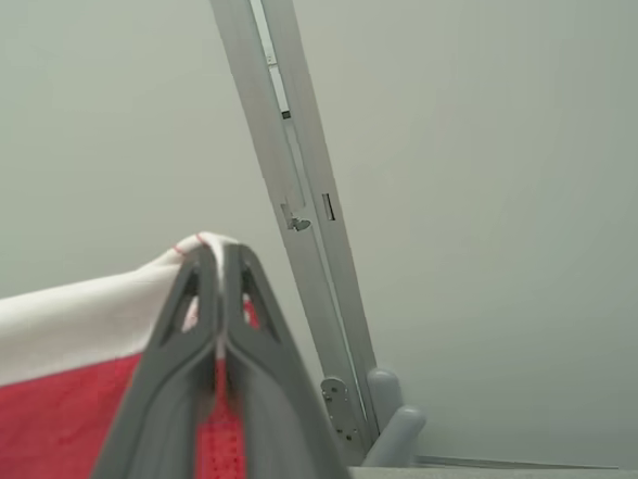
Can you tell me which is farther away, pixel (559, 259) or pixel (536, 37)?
Pixel (559, 259).

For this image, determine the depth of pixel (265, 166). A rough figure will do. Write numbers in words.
Five hundred twenty-one millimetres.

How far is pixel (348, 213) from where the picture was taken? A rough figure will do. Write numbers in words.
Five hundred thirty millimetres.

